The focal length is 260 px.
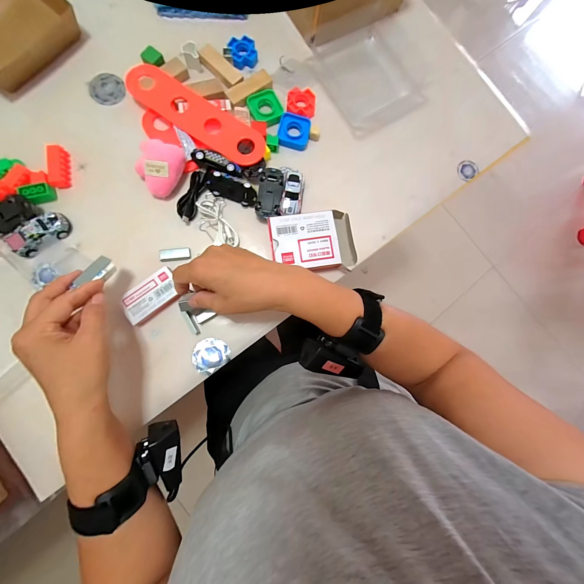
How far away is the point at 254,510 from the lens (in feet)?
0.687

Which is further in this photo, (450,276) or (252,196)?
(450,276)

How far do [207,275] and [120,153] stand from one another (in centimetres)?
24.2

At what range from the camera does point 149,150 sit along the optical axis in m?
0.322

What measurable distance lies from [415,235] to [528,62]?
1.129 m

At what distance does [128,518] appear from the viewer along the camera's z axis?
0.243 meters

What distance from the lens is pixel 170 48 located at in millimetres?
356

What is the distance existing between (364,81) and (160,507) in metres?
0.594

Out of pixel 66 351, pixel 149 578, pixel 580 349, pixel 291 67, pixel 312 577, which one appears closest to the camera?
pixel 312 577

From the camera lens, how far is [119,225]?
33.5 cm

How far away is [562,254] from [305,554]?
6.338 ft

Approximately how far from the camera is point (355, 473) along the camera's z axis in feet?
0.661

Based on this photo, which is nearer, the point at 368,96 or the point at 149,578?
the point at 149,578

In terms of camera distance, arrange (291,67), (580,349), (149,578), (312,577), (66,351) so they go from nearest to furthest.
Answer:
(312,577), (66,351), (149,578), (291,67), (580,349)

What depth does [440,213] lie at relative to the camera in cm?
125.1

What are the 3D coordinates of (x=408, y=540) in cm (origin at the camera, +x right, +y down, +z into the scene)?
(7.0, 14.8, 15.8)

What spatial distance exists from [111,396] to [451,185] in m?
0.532

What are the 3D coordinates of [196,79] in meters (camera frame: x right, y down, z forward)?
(-0.132, -0.294, 0.364)

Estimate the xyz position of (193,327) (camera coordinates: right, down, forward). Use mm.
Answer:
(-119, 43, 317)

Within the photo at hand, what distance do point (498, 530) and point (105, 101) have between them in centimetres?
56.4

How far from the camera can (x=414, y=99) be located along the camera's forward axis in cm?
38.9

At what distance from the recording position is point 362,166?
390mm

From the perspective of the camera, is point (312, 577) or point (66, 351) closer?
point (312, 577)
